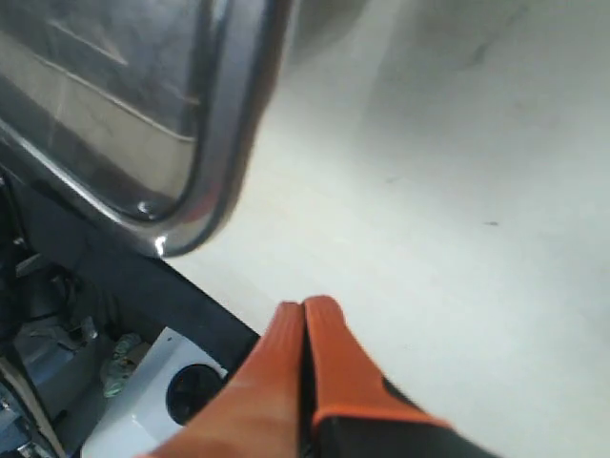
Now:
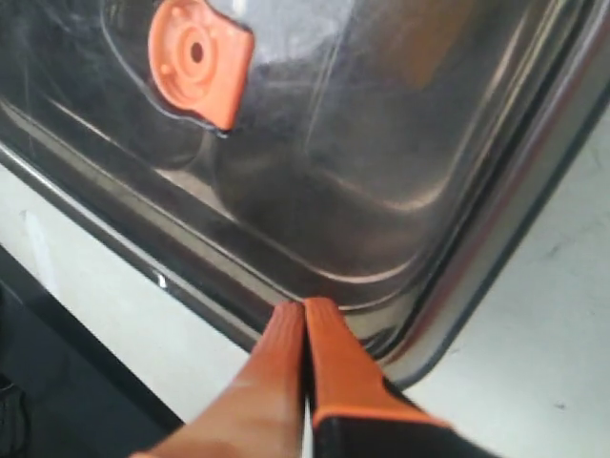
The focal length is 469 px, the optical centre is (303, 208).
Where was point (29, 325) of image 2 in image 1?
[38, 203]
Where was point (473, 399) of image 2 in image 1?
[414, 228]
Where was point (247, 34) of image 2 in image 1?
out of view
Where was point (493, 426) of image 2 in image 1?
[434, 253]
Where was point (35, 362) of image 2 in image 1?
[55, 235]
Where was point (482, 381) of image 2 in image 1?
[420, 208]
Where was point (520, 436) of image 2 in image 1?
[460, 259]
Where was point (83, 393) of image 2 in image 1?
[103, 260]
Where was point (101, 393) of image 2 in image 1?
[118, 258]
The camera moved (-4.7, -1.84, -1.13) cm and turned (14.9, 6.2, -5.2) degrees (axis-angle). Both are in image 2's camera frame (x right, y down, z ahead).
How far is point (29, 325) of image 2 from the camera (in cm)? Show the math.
In image 1: (38, 203)
Lens distortion: small
Without the rotation = (38, 203) rotated by (-14.9, -6.2, 5.2) degrees = (-46, 302)
Shift in x = -46 - 29 = -75 px
Pixels from centre = -46 - 303 = -349 px
Depth = (focal length * move right - pixels from centre * move ahead) / shift = (469 * (-4.7) - (-349) * (-1.13)) / (-75) = (-2204.3 - 394.37) / (-75) = -2598.67 / (-75) = 34.6 cm
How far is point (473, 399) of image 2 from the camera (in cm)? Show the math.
In image 1: (414, 228)
Lens distortion: small
Without the rotation = (414, 228) rotated by (-14.9, -6.2, 5.2) degrees = (357, 361)
Shift in x = 357 - 473 = -116 px
Pixels from centre = 357 - 303 = 54 px
Depth = (focal length * move right - pixels from centre * move ahead) / shift = (469 * (-4.7) - 54 * (-1.13)) / (-116) = (-2204.3 - (-61.02)) / (-116) = -2143.28 / (-116) = 18.5 cm
